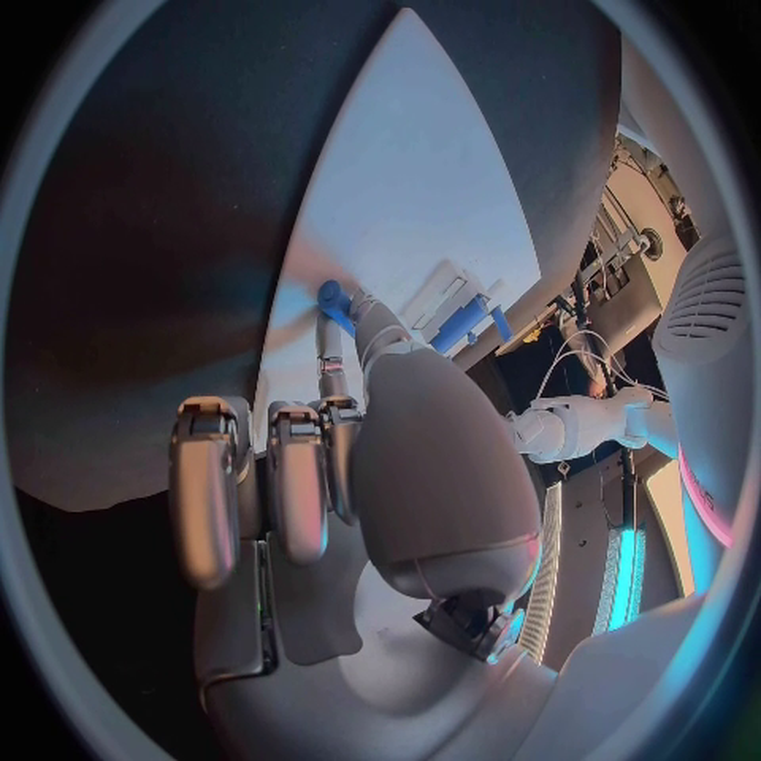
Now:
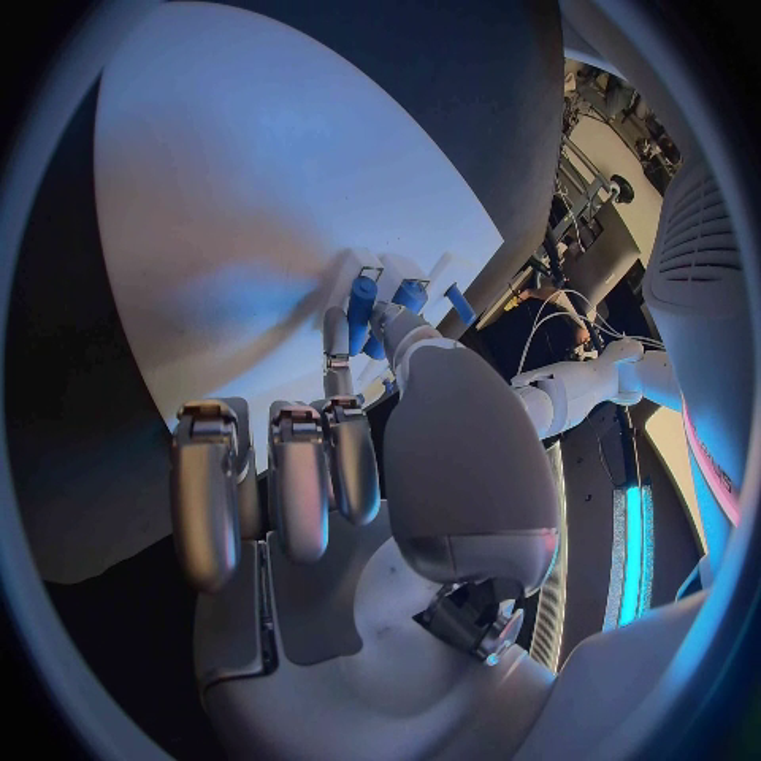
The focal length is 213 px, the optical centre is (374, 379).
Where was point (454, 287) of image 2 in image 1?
[498, 309]
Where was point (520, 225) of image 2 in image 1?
[557, 264]
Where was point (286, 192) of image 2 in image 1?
[432, 207]
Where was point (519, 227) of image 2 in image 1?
[555, 266]
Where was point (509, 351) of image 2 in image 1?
[527, 378]
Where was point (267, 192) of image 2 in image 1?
[423, 202]
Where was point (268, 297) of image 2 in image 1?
[388, 277]
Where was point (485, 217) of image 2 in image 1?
[533, 255]
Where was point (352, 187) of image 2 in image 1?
[465, 217]
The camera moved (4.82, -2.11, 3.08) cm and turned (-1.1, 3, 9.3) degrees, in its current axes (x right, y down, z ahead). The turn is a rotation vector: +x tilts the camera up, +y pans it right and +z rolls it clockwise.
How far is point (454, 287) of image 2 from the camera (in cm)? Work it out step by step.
In image 1: (498, 309)
Lens distortion: too large to triangulate
Estimated depth ≈ 23.9 cm
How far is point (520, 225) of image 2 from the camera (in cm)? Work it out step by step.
In image 1: (557, 264)
Lens distortion: too large to triangulate
Estimated depth ≈ 27.6 cm
